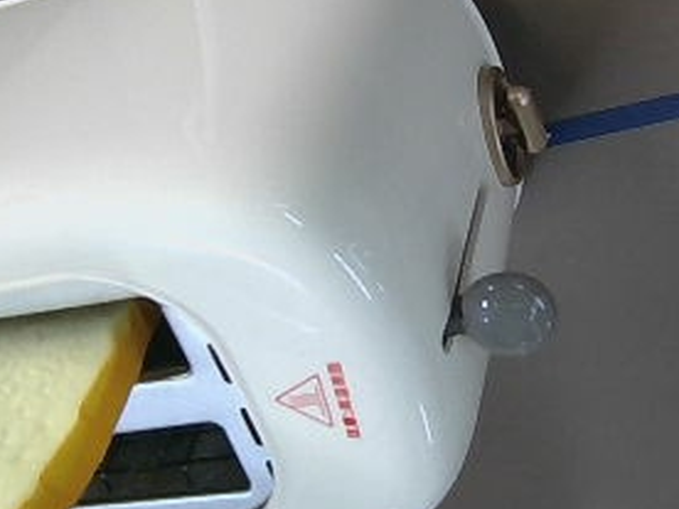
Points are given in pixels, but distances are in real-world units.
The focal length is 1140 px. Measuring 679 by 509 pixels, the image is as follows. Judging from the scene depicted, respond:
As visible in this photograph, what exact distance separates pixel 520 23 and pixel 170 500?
19.1 centimetres

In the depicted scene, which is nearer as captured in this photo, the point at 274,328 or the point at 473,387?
the point at 274,328

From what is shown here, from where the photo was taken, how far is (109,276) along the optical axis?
0.267 meters

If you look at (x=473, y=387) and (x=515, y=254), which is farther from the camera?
(x=515, y=254)

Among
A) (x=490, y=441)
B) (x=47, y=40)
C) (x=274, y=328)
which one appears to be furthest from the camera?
(x=490, y=441)

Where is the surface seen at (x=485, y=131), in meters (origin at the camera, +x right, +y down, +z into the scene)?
(0.046, -0.038, 0.352)

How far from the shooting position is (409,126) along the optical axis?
31.0cm

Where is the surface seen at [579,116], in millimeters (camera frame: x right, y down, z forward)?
(86, -49, 399)

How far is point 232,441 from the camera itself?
32.7 centimetres

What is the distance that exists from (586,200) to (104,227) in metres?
0.210

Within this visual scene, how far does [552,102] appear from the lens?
39.8cm

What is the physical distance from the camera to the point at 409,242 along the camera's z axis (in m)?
0.284

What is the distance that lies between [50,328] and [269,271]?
0.236 ft

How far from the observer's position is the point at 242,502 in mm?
315

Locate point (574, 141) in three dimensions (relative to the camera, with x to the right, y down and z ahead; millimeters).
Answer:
(85, -41, 405)

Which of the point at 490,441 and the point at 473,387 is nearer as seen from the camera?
the point at 473,387

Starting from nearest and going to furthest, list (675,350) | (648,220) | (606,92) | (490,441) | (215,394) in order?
1. (215,394)
2. (606,92)
3. (648,220)
4. (675,350)
5. (490,441)

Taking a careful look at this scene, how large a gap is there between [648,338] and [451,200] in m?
0.172

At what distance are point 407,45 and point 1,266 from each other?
5.09 inches

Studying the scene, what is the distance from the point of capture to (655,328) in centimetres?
44.7

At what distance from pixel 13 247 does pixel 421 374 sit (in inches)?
3.96

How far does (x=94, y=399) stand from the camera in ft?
0.919

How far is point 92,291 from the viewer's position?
0.272 m
